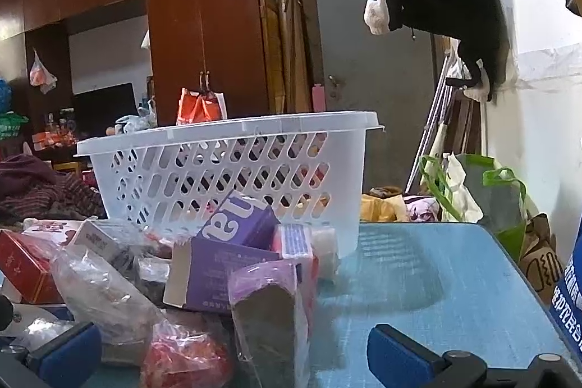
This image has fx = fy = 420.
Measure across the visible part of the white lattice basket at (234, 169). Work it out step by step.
Physical size ≈ 24.3 cm
Edge pixels: (99, 184), (361, 184)
Size in the image = 361 − 99 = 262 px
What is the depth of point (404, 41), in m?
2.47
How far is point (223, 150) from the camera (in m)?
0.35
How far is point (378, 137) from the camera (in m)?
2.70
